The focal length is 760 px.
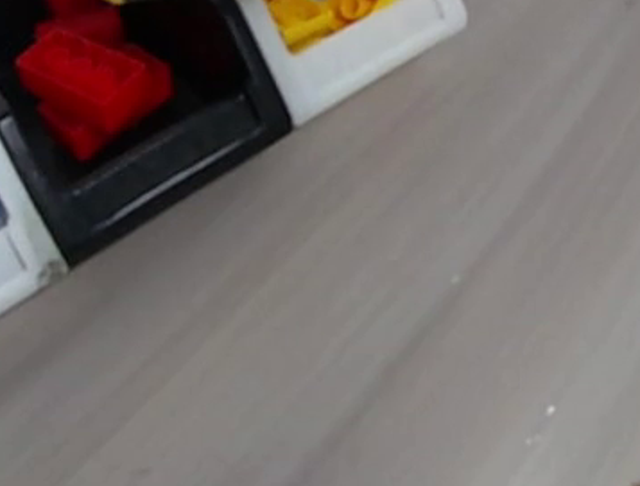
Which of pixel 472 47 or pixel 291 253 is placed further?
pixel 472 47

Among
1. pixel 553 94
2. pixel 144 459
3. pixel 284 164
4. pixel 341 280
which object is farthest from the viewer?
pixel 553 94

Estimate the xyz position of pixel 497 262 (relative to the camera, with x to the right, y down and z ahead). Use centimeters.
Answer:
(7.9, 0.9, 32.5)

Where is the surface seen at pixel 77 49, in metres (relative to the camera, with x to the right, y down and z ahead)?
(-0.120, -0.095, 0.350)

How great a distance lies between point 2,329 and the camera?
30.8cm

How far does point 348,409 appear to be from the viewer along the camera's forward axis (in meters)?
0.29

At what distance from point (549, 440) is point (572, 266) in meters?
0.08

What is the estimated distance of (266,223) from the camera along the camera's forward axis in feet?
1.12

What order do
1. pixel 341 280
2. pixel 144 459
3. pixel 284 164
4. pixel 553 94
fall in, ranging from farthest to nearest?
pixel 553 94, pixel 284 164, pixel 341 280, pixel 144 459

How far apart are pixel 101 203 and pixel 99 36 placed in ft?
0.42

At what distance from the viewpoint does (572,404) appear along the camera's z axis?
285 millimetres

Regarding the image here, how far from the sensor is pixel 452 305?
1.030ft

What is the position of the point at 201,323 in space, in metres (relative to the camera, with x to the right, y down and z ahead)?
(-0.049, 0.034, 0.311)

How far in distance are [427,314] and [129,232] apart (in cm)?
13.0

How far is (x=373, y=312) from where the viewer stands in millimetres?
313

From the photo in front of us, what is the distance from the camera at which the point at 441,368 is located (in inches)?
11.69

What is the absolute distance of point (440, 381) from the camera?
0.961 feet

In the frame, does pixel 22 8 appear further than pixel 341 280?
Yes

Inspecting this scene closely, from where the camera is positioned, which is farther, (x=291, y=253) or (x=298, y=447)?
(x=291, y=253)

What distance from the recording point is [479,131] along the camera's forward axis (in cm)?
37.3

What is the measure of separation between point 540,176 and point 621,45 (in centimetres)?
12.7

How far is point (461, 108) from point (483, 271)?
10.1cm

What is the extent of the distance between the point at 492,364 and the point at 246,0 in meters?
0.19
